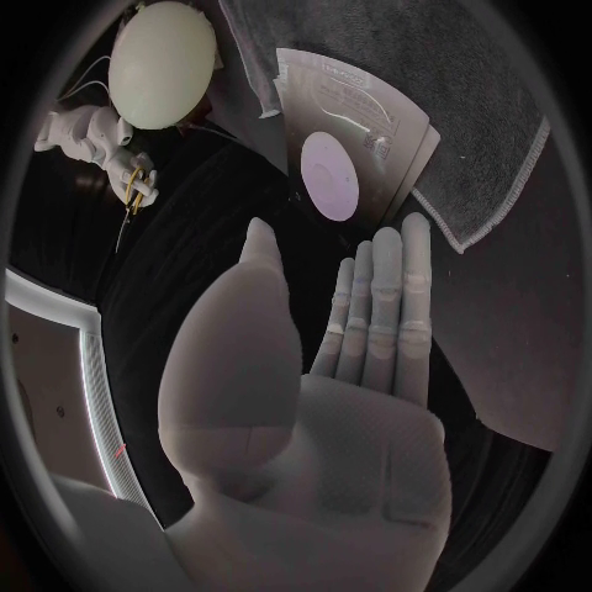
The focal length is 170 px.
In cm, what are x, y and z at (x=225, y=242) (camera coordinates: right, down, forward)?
(-29.8, -17.7, 64.3)

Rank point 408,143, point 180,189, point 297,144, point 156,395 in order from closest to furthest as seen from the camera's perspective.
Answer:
point 408,143
point 297,144
point 156,395
point 180,189

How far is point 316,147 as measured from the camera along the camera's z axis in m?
0.142

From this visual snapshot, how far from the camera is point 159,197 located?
80.7 cm

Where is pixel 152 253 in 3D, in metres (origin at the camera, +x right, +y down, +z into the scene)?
(-0.825, -0.195, 0.734)

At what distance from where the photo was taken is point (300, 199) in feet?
0.725

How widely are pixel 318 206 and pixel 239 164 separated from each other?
0.765 m

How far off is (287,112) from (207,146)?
105.4 centimetres

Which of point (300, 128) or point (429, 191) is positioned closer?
point (429, 191)

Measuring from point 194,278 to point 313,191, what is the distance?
2.118 ft

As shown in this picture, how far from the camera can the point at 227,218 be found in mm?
667

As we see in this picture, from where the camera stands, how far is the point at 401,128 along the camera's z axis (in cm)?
7.4

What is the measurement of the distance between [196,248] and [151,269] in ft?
1.161

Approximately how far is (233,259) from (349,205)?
0.546 meters

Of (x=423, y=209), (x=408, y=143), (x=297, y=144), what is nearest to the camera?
(x=408, y=143)

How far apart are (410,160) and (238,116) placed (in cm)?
34.2

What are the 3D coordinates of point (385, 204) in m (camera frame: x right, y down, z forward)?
(0.076, -0.063, 0.125)

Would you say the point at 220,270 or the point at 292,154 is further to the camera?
the point at 220,270

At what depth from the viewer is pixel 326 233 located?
0.223 meters

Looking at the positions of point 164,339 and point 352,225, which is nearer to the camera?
point 352,225

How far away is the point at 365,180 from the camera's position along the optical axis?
126mm

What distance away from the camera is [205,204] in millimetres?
720

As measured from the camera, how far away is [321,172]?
16.0 centimetres
